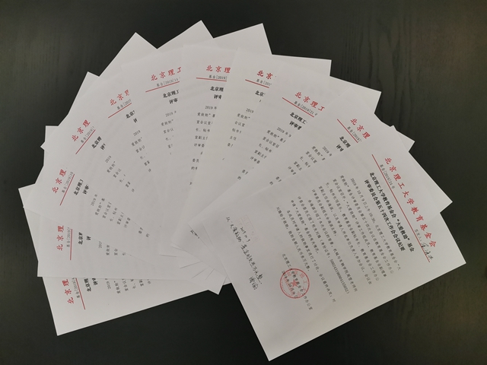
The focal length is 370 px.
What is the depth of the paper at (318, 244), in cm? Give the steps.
Edge pixels: (236, 289), (428, 193)
Actual size ≈ 29.4 cm
Apparent size = sqrt((428 - 236)^2 + (289 - 193)^2) = 215 px
Depth = focal length * actual size / apparent size = 370 * 29.4 / 215 = 50.6 cm
